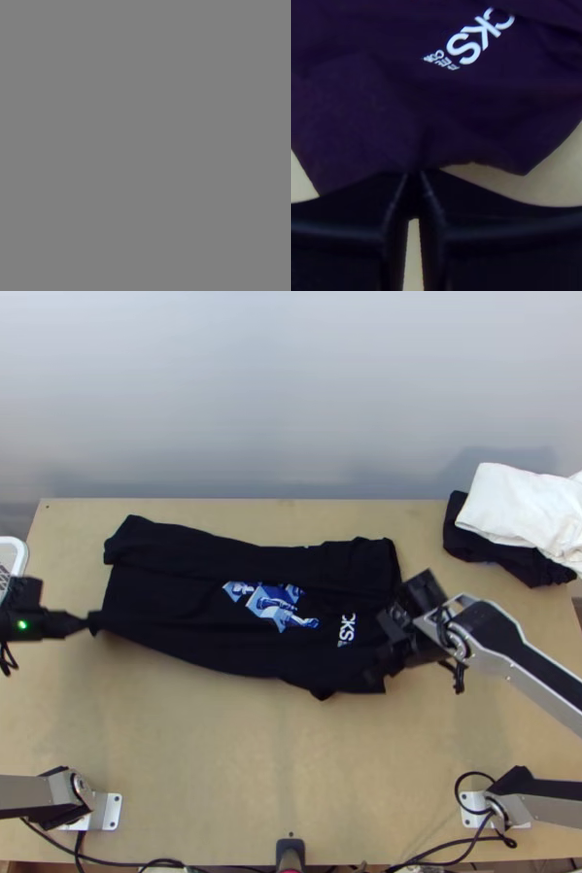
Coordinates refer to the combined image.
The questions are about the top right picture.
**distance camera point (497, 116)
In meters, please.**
0.169 m

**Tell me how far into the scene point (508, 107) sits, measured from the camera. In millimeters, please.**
169 mm

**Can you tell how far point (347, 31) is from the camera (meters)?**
0.193 m

